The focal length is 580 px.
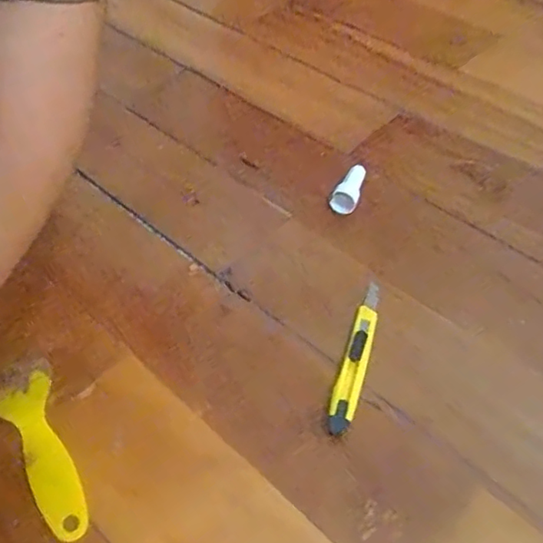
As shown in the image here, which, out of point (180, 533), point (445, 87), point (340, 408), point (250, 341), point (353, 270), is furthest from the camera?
point (445, 87)

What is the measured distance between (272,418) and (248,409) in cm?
1.7

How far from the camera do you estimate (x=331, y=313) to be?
0.431m

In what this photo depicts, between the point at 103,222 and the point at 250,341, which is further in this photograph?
the point at 103,222

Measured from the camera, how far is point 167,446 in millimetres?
361

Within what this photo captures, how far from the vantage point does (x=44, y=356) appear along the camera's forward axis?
1.301 ft

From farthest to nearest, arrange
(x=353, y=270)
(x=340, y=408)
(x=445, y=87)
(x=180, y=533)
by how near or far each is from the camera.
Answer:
(x=445, y=87) → (x=353, y=270) → (x=340, y=408) → (x=180, y=533)

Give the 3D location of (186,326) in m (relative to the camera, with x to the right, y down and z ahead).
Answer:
(-0.063, 0.040, 0.418)

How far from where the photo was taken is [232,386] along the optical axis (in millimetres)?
388

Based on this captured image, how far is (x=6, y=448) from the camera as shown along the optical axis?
35.6cm

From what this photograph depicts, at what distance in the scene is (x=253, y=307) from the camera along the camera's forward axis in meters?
0.431

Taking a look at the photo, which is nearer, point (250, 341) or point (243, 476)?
point (243, 476)

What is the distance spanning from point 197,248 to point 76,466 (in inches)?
7.62

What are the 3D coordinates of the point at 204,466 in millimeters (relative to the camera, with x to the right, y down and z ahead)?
(-42, 121, 354)

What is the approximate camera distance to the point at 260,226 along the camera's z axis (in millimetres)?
487

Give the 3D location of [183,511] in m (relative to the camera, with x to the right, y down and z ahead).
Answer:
(-0.052, 0.143, 0.337)

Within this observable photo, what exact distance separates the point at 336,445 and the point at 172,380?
0.116m

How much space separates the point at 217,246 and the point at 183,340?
0.306ft

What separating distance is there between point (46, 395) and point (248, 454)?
0.469 ft

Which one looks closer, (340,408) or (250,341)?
(340,408)

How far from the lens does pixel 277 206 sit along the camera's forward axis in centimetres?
49.5

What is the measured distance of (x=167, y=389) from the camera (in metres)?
0.385

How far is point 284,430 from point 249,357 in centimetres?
5.8
